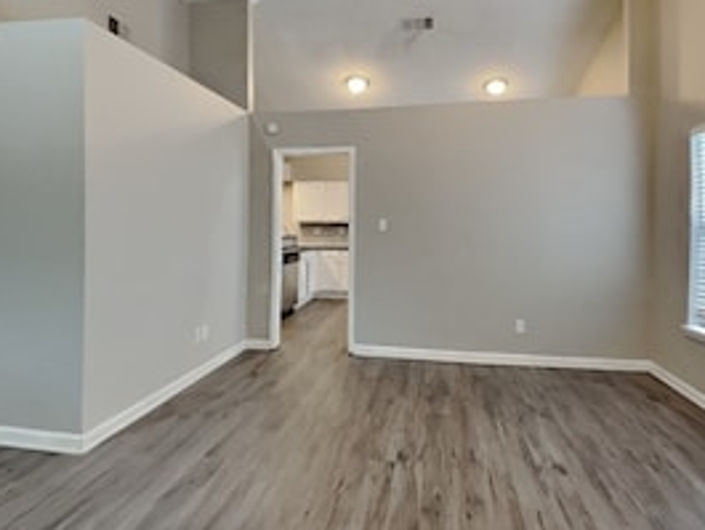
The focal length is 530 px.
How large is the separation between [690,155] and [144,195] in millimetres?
4027

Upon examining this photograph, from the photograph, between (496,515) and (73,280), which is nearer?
(496,515)

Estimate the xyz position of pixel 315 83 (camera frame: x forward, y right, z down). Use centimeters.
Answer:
(668, -45, -236)

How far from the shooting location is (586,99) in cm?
460

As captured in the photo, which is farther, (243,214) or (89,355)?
(243,214)

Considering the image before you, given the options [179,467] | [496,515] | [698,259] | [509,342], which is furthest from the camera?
[509,342]

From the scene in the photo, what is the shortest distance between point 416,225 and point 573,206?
1.43 m

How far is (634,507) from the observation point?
98.4 inches

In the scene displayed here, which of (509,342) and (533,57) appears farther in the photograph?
(533,57)

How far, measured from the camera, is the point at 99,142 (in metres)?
3.13

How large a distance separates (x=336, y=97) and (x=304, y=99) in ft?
1.42

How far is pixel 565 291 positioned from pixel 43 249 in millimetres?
4080

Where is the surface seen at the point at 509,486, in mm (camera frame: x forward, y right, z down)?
(2723, 794, 1076)

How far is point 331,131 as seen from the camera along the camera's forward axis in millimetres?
5186

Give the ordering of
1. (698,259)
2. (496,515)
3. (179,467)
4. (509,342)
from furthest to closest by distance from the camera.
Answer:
1. (509,342)
2. (698,259)
3. (179,467)
4. (496,515)

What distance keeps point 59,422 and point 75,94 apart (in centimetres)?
185

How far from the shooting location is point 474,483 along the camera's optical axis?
9.02 ft

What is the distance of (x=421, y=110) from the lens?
5000 millimetres

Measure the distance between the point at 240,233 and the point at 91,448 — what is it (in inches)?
102

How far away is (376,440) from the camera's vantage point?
10.8 feet

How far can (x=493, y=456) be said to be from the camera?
120 inches

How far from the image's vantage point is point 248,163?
5.39 metres

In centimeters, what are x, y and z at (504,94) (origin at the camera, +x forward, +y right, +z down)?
(667, 198, -225)
